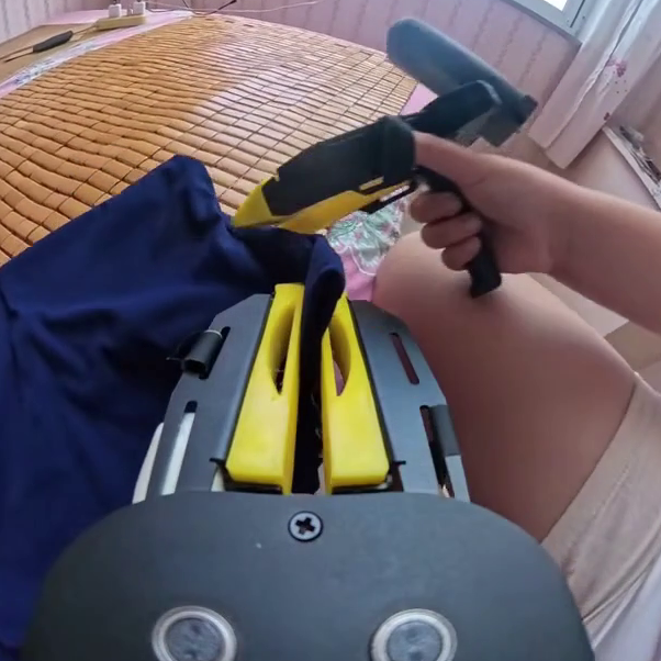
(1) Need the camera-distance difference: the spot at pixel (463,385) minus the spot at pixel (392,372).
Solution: approximately 0.161 m
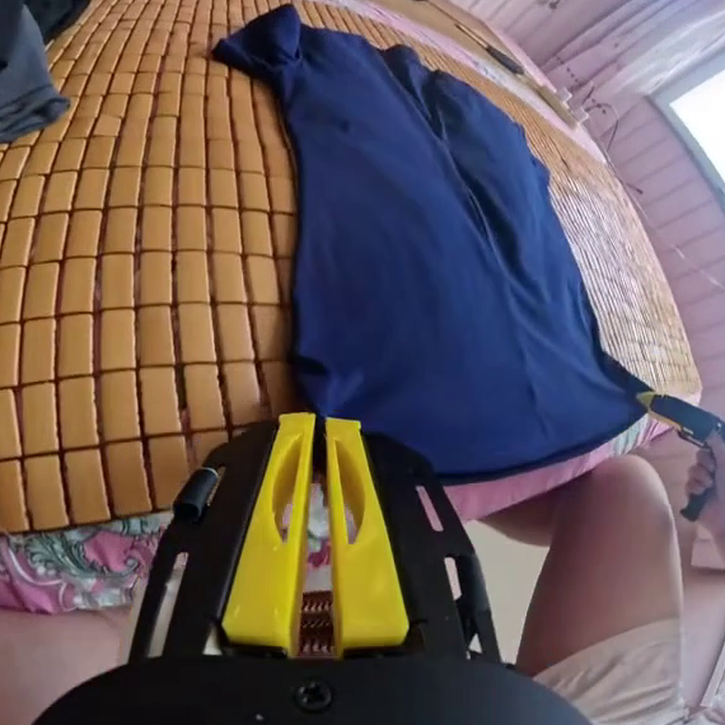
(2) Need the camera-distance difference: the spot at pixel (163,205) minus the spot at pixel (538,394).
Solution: approximately -0.143 m
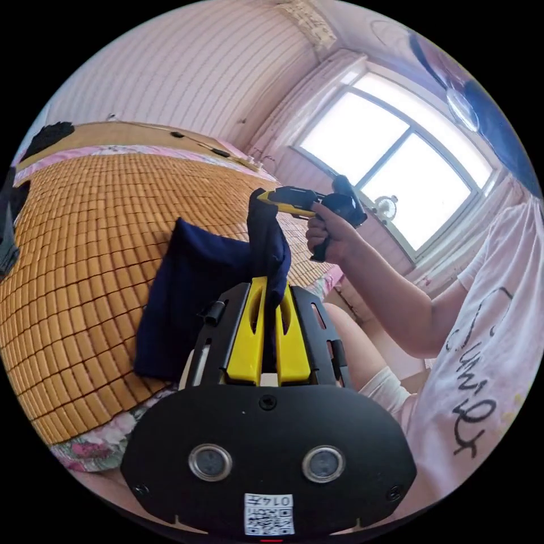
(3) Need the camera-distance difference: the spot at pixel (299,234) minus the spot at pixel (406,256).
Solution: approximately -0.681 m
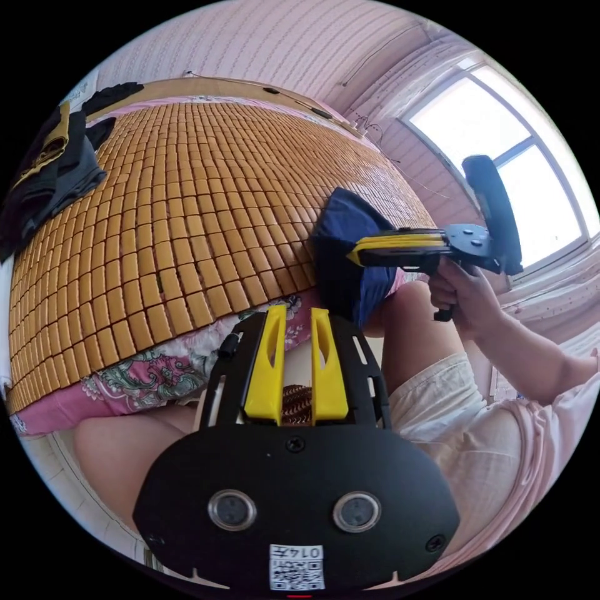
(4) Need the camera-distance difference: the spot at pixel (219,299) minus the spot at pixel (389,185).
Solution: approximately -0.566 m
